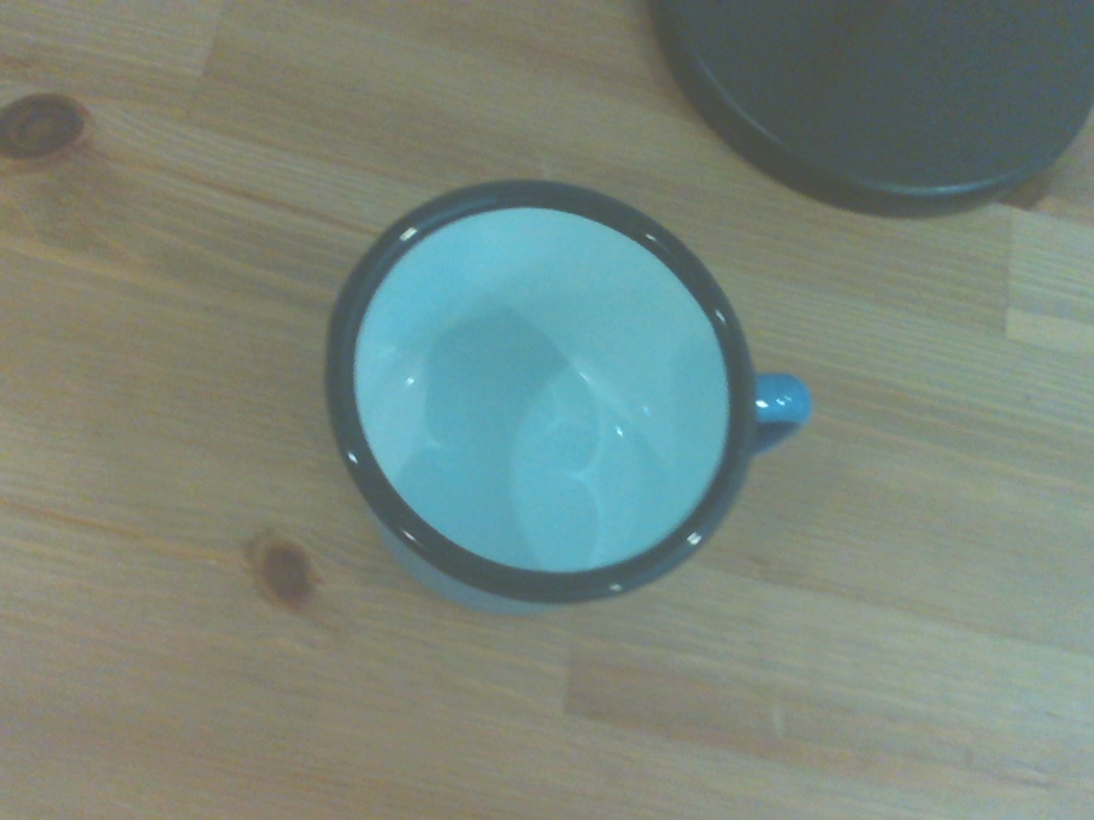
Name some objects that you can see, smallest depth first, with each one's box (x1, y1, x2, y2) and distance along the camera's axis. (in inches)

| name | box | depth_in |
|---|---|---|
| blue enamel mug | [326, 181, 810, 613] | 11.2 |
| black round base | [650, 0, 1094, 215] | 12.8 |

